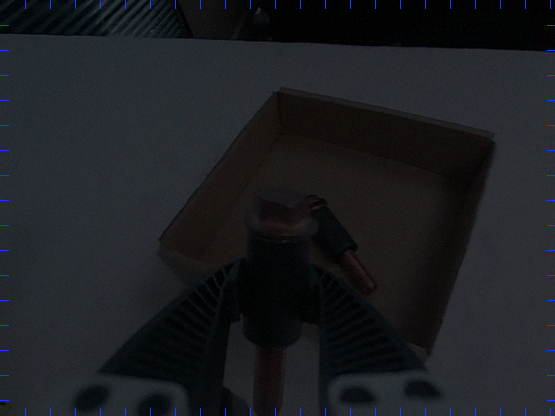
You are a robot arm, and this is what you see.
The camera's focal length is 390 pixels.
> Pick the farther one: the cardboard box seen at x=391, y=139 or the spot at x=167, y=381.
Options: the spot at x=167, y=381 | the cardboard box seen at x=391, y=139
the cardboard box seen at x=391, y=139
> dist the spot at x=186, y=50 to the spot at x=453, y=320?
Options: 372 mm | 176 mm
372 mm
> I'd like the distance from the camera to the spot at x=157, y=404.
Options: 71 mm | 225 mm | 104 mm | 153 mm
71 mm
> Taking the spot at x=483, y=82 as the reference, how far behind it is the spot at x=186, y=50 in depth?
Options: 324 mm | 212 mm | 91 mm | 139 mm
91 mm
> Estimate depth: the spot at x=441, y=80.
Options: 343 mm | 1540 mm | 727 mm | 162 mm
343 mm
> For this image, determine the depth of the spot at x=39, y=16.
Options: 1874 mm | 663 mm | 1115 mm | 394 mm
663 mm
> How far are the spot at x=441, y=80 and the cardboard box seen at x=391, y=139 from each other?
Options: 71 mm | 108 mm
108 mm
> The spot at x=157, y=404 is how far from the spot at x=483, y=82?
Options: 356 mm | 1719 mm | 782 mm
356 mm
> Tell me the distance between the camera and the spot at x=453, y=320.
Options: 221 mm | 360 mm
221 mm
